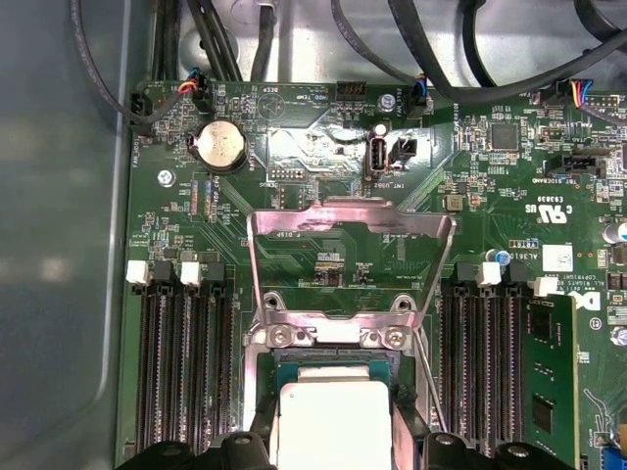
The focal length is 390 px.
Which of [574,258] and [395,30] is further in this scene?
[395,30]

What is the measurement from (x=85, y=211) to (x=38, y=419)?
0.07 m

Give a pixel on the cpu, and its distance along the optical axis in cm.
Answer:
[333, 422], 14.5 cm

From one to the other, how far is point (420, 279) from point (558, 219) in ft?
0.22

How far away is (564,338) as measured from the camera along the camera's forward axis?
136 mm

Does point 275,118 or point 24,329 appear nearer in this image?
point 24,329

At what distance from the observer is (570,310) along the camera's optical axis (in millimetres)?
134

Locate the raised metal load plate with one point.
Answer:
[351, 211]

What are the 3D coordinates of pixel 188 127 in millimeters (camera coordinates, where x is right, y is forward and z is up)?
(-54, 170, 50)

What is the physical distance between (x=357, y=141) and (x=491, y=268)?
7.6 cm

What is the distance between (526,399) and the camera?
15.5cm

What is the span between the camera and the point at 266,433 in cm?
11.6

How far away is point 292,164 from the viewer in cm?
17.0

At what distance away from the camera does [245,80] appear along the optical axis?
0.19 m

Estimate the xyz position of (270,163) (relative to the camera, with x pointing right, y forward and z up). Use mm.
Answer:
(-18, 169, 34)

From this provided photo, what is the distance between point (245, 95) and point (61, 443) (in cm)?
15.0

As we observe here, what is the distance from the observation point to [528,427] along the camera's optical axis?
0.15m

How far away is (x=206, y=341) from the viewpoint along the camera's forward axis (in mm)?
161
